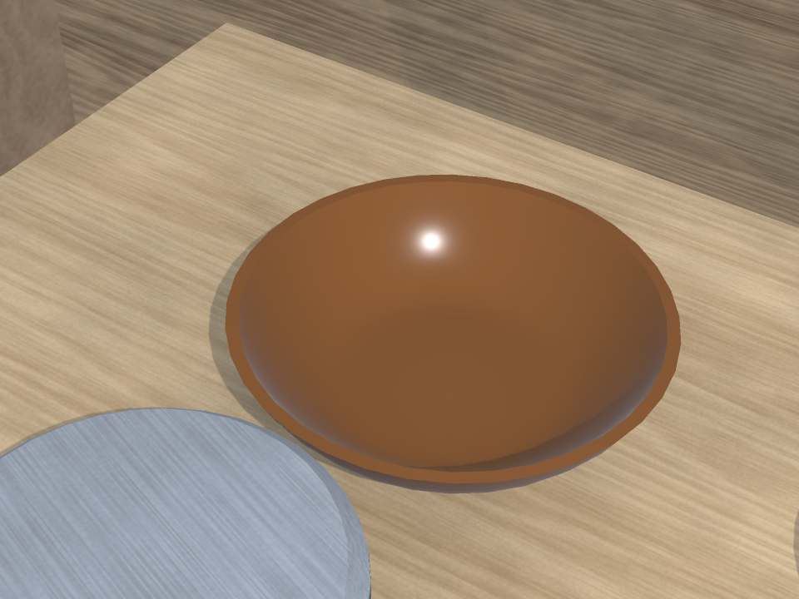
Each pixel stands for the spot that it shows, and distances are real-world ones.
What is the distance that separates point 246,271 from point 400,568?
0.08m

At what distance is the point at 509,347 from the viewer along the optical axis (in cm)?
32.4

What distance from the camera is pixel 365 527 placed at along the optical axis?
0.29 m

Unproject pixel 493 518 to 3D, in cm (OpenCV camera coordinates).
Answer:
(2.1, 4.8, 28.9)

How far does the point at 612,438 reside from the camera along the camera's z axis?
27.1cm

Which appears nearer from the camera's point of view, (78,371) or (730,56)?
(78,371)

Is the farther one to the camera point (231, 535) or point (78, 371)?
point (78, 371)

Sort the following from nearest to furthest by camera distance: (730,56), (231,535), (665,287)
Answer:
(231,535) → (665,287) → (730,56)

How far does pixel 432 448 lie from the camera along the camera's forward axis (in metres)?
0.30

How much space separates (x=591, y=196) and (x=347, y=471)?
0.12 m

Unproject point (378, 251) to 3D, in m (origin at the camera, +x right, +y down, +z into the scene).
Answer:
(-0.005, -0.012, 0.336)

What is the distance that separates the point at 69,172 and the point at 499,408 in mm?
154

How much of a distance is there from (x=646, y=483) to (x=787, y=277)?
87 mm

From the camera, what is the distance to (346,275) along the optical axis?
33.2cm

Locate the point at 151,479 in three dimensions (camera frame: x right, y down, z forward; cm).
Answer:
(-4.7, 3.4, 25.1)

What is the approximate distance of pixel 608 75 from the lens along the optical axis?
1.66 metres

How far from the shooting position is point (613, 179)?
1.259 ft

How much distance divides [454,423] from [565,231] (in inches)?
2.36

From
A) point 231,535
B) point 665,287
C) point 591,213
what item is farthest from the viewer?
point 591,213

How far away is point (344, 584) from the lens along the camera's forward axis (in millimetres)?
233

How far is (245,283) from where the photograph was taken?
0.31 meters

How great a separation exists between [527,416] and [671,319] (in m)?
0.04
